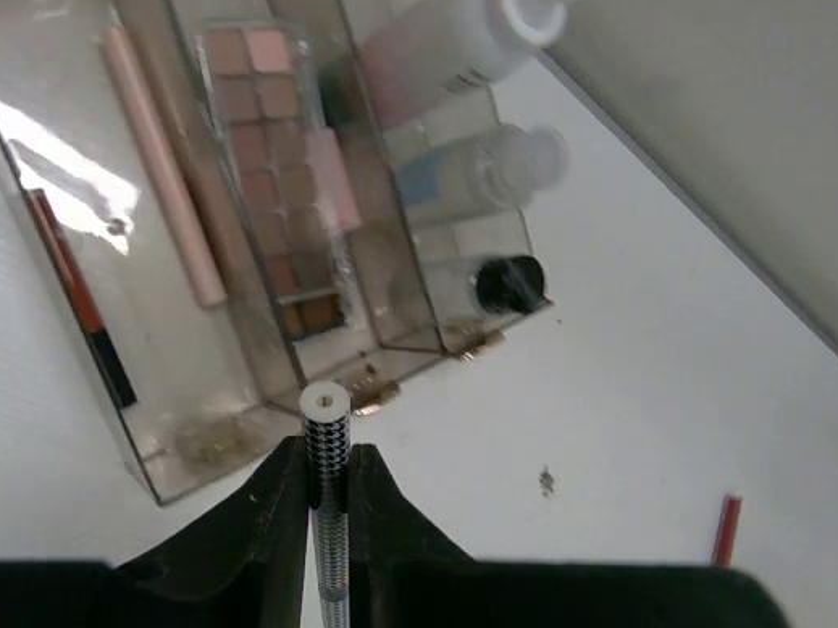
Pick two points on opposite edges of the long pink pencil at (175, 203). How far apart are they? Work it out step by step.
True size ≈ 13.2 cm
Edge pixels: (109, 27), (214, 306)
Size in pixels = sqrt((214 - 109)^2 + (306 - 27)^2) = 298 px
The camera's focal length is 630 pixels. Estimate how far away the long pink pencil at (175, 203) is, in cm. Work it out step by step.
Depth = focal length * true size / size in pixels = 630 * 13.2 / 298 = 27.9 cm
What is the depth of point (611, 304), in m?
0.477
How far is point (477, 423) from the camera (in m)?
0.418
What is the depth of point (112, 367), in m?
0.293
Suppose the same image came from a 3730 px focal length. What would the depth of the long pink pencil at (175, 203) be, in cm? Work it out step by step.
Depth = focal length * true size / size in pixels = 3730 * 13.2 / 298 = 165.2 cm
